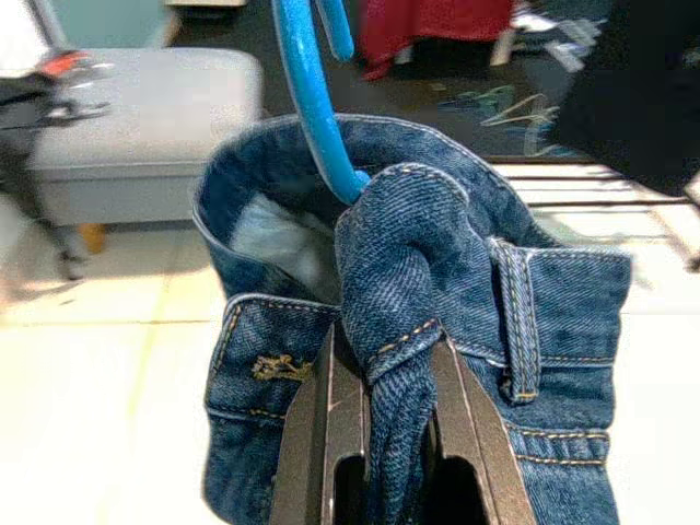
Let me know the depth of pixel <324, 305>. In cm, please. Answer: The camera is 12 cm from pixel <324, 305>.
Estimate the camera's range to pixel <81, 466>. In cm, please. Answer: I'd say 78 cm.
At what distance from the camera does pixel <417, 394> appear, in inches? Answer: Roughly 3 in.
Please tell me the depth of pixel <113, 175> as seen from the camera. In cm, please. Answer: The depth is 90 cm.
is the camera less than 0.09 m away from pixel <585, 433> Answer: No
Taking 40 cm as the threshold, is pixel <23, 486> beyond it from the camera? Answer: Yes
